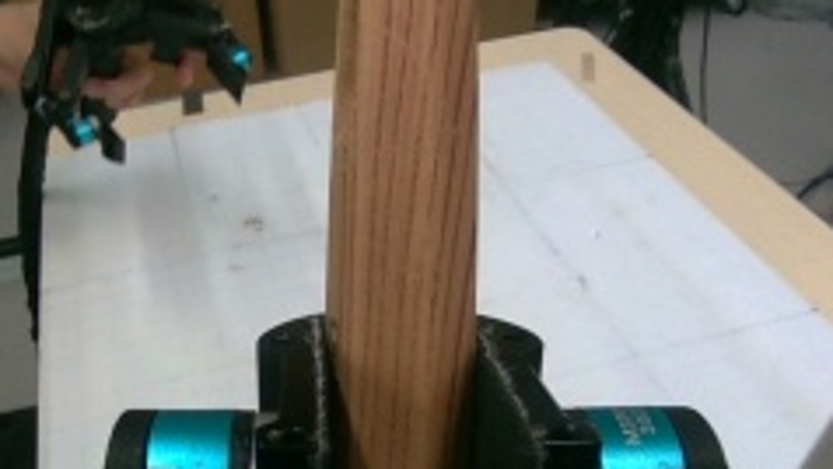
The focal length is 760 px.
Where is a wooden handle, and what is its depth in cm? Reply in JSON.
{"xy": [404, 162], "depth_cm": 8.4}
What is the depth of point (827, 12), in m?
2.166
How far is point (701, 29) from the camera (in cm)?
214.6
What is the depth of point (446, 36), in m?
0.082
